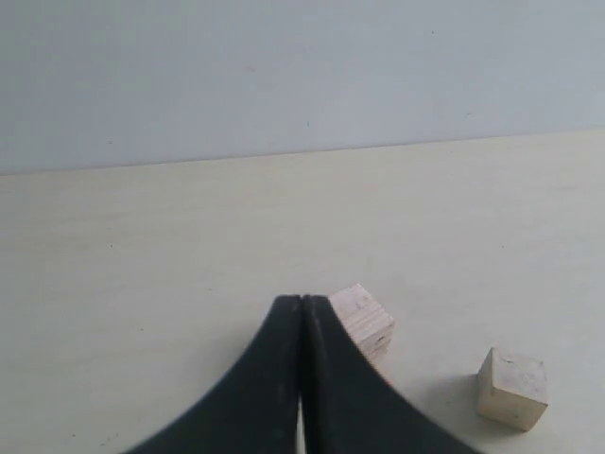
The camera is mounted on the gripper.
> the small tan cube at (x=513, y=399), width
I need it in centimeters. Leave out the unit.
5
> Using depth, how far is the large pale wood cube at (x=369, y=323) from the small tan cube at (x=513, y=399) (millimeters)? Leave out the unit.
115
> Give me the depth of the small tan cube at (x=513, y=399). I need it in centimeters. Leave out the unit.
34
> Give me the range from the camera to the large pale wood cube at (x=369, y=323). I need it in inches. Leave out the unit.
15
